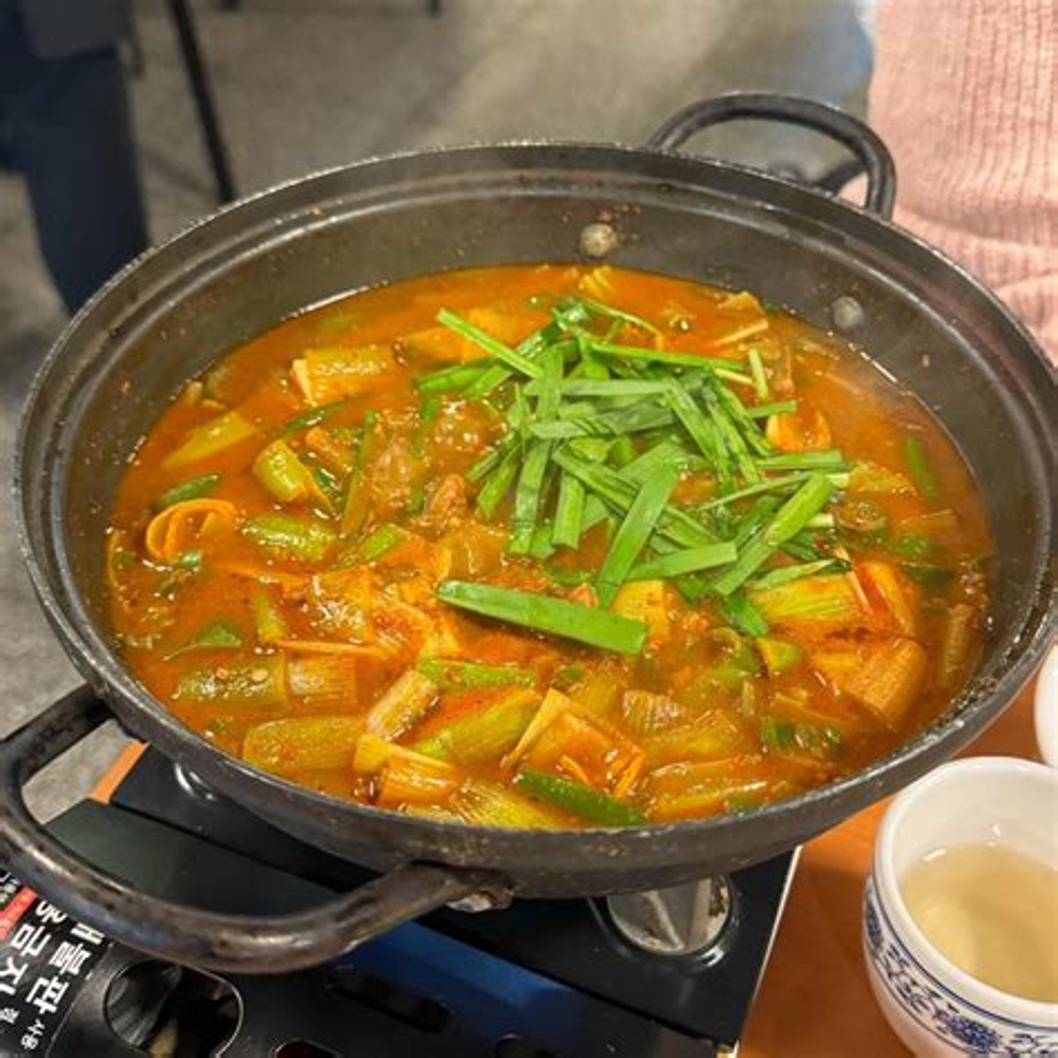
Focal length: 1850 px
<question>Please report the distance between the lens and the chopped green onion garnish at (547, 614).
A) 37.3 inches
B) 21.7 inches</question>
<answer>B</answer>
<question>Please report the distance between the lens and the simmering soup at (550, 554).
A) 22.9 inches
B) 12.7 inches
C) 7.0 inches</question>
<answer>A</answer>
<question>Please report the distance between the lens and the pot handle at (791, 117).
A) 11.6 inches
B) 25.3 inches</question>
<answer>B</answer>
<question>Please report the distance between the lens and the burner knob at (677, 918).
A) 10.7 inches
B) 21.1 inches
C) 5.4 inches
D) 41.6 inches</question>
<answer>B</answer>
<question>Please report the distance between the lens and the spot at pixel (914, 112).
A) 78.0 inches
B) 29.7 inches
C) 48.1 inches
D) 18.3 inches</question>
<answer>B</answer>
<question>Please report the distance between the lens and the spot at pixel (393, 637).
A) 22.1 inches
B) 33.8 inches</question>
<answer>A</answer>
